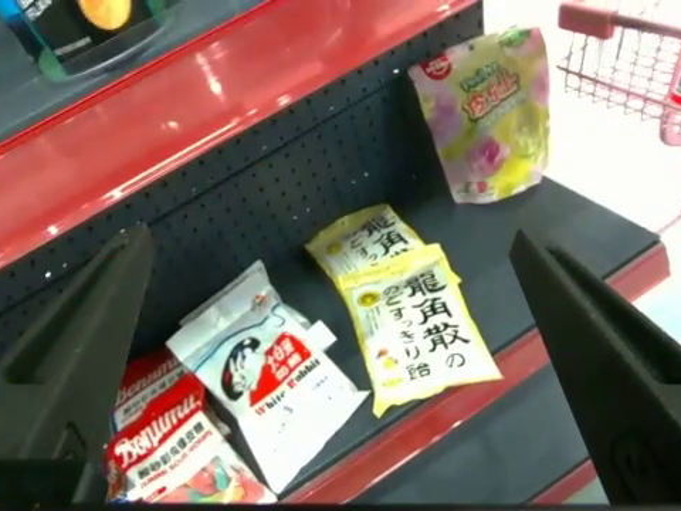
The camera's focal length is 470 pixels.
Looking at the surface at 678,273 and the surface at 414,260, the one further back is the surface at 678,273.
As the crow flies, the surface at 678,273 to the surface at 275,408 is 978 millimetres.
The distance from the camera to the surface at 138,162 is 183 millimetres.
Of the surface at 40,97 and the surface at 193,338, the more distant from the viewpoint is the surface at 193,338.
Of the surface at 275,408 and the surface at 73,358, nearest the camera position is the surface at 73,358.
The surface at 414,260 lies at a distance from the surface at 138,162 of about 444 millimetres.
